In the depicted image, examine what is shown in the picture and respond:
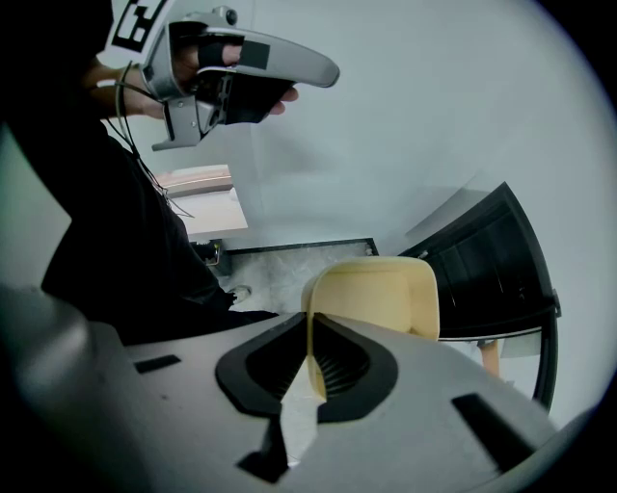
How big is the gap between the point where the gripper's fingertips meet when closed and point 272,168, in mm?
504

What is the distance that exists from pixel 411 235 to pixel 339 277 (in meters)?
0.985

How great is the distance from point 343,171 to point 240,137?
0.399 m

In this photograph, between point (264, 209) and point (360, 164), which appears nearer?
point (360, 164)

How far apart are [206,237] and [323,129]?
79.3 cm

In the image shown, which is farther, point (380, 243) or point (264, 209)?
point (380, 243)

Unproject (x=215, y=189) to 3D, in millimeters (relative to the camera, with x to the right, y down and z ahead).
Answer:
(-600, -351, 804)

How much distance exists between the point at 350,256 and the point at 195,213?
3.888ft

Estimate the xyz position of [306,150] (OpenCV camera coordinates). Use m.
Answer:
(-0.011, -0.312, 0.438)

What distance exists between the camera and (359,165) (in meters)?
0.530

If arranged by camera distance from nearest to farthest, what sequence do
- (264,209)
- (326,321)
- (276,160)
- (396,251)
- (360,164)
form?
(326,321) < (276,160) < (360,164) < (264,209) < (396,251)

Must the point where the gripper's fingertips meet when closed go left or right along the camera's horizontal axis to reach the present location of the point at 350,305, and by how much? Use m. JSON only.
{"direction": "right", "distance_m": 0.051}

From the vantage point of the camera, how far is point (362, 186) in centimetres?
64.5

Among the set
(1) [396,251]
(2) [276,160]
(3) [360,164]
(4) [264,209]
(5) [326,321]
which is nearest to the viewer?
(5) [326,321]

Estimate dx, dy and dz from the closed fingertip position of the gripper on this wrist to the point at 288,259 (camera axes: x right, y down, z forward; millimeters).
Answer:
(-154, 68, 1014)

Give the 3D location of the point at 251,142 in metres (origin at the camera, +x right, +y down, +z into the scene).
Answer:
(-0.175, -0.304, 0.368)

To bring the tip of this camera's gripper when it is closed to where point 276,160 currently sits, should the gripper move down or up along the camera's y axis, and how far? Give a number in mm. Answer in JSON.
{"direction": "up", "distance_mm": 336}

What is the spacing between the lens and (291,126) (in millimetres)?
353

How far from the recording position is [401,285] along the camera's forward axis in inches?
5.98

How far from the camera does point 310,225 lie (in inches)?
34.89

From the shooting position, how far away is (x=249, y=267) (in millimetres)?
1030

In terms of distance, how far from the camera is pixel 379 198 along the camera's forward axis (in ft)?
2.472

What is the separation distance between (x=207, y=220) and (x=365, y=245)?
1255 mm

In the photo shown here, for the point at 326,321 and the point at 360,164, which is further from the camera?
the point at 360,164

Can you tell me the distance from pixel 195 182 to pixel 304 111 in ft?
2.792

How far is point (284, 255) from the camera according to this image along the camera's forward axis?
3.694 ft

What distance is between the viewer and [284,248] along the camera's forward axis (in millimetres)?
1147
